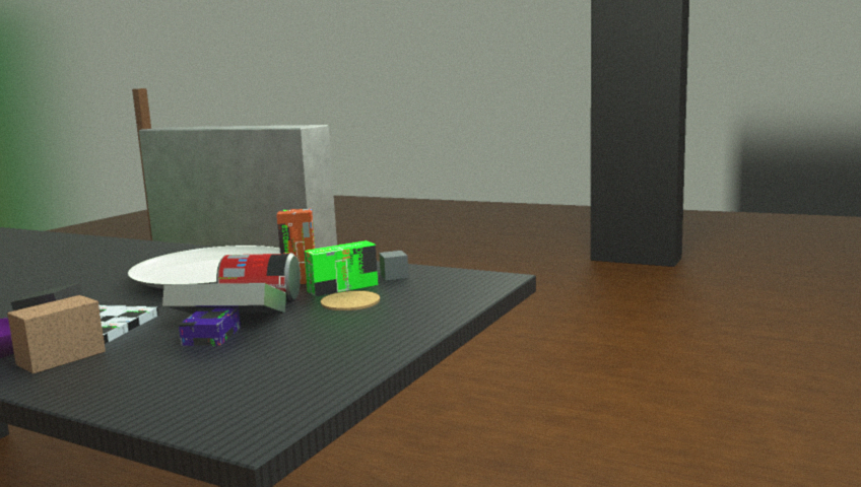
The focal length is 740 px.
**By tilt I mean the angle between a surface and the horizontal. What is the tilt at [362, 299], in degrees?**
1°.

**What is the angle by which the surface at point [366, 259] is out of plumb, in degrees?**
0°.

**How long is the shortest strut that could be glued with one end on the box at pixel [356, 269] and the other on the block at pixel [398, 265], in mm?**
22 millimeters.

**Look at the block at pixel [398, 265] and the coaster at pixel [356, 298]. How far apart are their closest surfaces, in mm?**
78 millimeters.

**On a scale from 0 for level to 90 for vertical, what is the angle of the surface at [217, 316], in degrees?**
1°.

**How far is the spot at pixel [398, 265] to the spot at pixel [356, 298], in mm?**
134 millimeters.

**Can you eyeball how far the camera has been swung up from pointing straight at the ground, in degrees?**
78°.

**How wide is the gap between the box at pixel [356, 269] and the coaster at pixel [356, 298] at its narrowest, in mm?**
14 millimeters.

